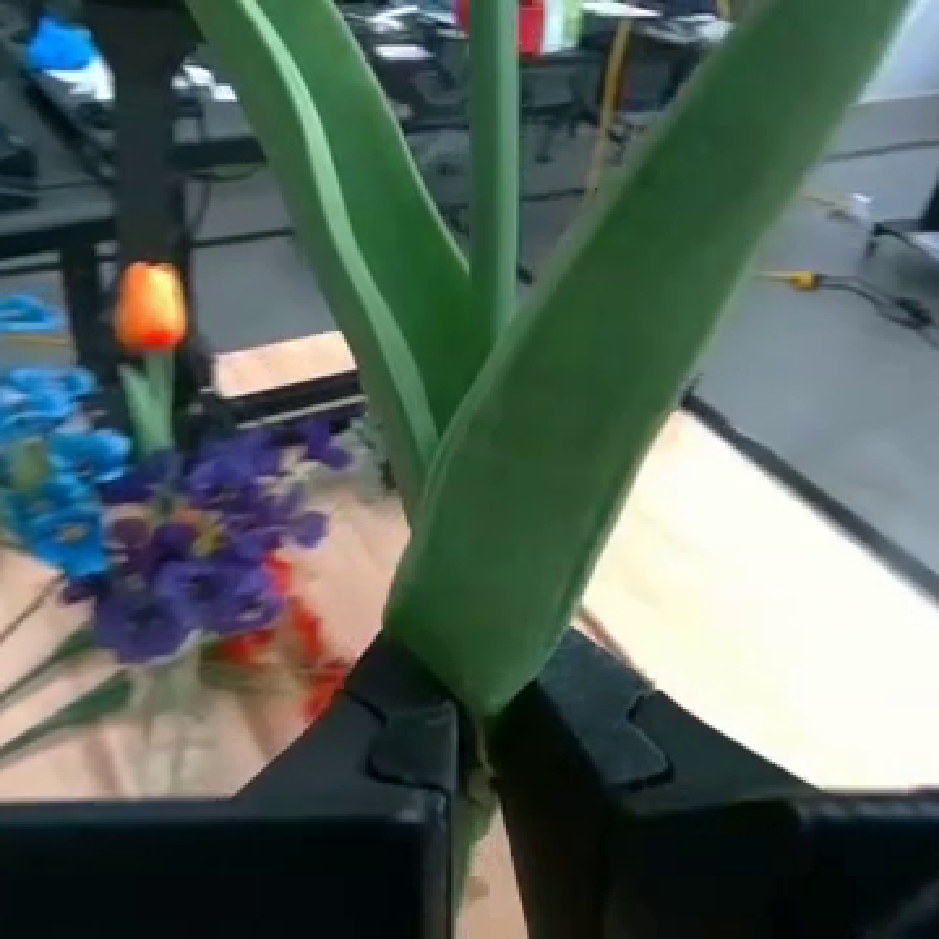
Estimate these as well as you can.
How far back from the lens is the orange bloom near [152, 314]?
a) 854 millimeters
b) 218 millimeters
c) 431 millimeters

c

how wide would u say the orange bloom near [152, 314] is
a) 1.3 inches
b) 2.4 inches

a

